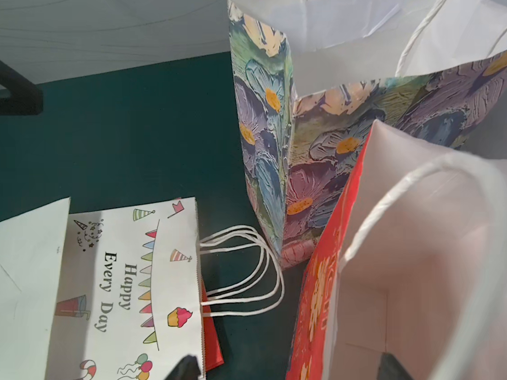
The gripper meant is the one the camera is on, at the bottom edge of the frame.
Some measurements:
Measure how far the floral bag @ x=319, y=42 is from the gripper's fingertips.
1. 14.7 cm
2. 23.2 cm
2.
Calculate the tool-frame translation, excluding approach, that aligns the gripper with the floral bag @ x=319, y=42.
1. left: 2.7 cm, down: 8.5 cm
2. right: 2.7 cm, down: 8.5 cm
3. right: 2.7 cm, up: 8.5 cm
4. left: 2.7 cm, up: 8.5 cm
3.
